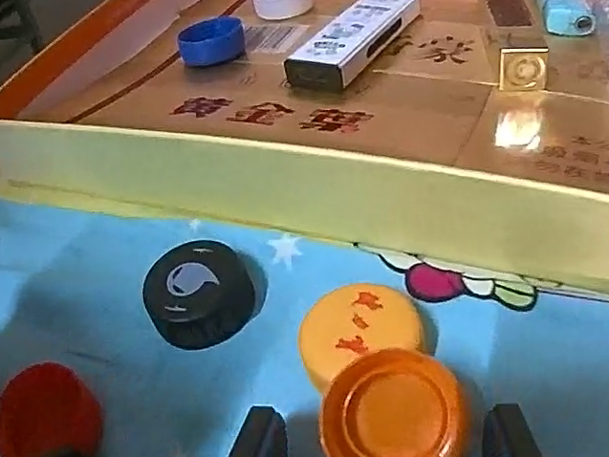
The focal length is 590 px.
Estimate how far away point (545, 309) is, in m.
0.143
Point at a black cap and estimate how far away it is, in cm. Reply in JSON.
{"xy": [201, 298], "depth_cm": 14.7}
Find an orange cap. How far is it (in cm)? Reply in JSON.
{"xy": [392, 415], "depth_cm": 12.1}
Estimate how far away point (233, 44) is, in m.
0.239
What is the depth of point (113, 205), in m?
0.190
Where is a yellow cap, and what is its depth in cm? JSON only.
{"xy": [359, 320], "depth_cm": 13.8}
